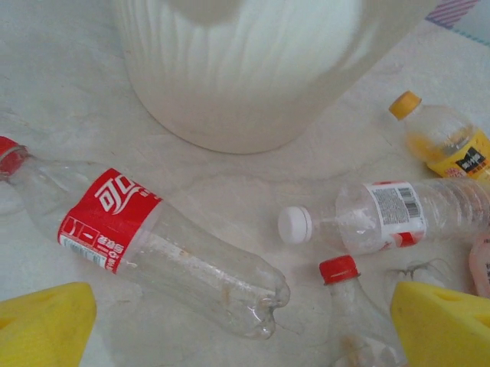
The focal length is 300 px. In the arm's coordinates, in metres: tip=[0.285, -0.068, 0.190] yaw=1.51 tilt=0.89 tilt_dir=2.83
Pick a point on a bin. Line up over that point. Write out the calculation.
Bin: pixel (253, 69)
Going straight down, the gripper lands at: (185, 305)
Offset right in the image ~ 0.017 m
Offset up in the image ~ 0.127 m
Image right, in the arm's axes = (cos(yaw), sin(yaw)) = (cos(1.51), sin(1.51)) = (0.061, 0.998)
Image up, in the arm's axes = (-sin(yaw), cos(yaw)) = (-0.998, 0.061)
Move = offset right * image right + offset up * image up = 0.017 * (0.061, 0.998) + 0.127 * (-0.998, 0.061) = (-0.126, 0.025) m
Goal = tip + move = (0.285, -0.068) + (-0.126, 0.025) = (0.159, -0.043) m
Length of the move = sqrt((-0.126)**2 + 0.025**2) = 0.128 m
Lined up already (within 0.02 m)? 0.128 >= 0.02, so no
